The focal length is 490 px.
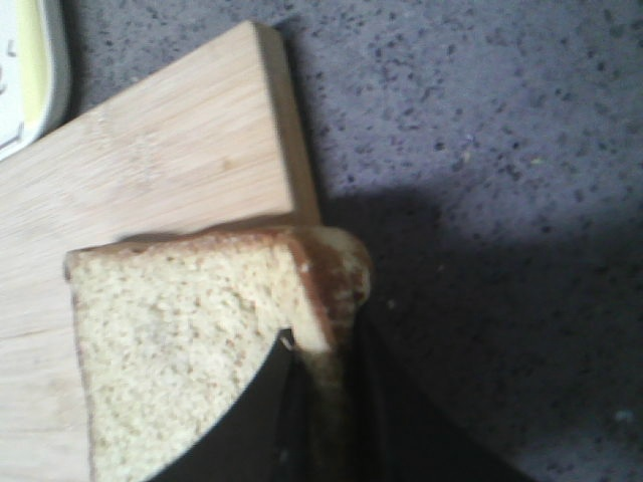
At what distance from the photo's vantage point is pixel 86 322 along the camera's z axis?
17.2cm

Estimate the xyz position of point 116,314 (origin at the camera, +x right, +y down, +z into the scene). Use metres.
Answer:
(-0.066, 0.028, 0.163)

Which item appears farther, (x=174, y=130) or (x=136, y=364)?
(x=174, y=130)

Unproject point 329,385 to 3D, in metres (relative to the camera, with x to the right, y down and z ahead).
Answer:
(0.002, 0.031, 0.099)

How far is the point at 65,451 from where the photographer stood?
0.715ft

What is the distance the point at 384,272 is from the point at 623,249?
64mm

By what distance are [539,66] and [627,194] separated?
4.0cm

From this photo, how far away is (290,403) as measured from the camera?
3.25 inches

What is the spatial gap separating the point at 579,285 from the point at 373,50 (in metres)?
0.091

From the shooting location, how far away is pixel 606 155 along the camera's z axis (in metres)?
0.124

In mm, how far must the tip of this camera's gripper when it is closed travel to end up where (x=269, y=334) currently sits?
18

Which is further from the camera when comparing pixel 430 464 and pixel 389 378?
pixel 389 378

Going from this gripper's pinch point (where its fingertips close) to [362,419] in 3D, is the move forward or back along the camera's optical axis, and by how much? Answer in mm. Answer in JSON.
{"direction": "back", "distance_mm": 23}

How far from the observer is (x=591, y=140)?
126 millimetres

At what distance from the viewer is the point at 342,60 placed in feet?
0.530

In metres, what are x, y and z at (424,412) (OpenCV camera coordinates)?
(0.017, 0.028, 0.077)

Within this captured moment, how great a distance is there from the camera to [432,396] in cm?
14.8

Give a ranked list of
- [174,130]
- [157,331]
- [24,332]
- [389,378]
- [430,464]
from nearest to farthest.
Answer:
[430,464] < [389,378] < [157,331] < [174,130] < [24,332]

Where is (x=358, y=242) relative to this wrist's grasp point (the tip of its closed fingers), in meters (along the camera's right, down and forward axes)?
(0.007, -0.029, 0.005)

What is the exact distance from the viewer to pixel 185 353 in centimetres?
14.4

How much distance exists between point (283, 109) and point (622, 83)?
93 millimetres

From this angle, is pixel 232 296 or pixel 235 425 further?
pixel 232 296

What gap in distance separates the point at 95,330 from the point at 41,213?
8.3 centimetres

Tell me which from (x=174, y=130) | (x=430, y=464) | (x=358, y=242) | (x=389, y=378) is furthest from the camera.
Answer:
(x=174, y=130)

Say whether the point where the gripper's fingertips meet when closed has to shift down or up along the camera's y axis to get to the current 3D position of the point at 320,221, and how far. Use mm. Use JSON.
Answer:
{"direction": "up", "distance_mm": 35}

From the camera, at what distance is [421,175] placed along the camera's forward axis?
5.86 inches

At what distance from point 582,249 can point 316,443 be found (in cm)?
8.2
